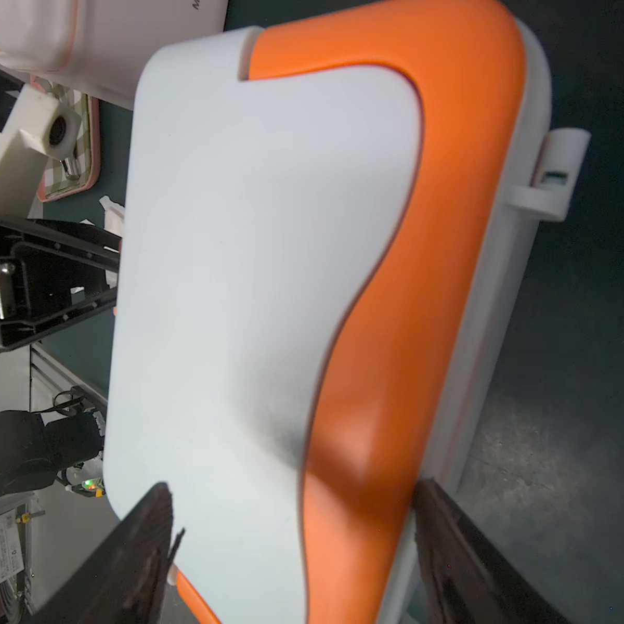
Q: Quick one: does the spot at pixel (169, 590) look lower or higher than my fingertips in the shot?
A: lower
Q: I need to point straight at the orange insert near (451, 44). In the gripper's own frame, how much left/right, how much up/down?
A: right by 3.5 cm, then up by 10.1 cm
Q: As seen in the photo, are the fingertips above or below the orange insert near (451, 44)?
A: below
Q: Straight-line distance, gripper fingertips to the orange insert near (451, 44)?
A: 11.1 cm
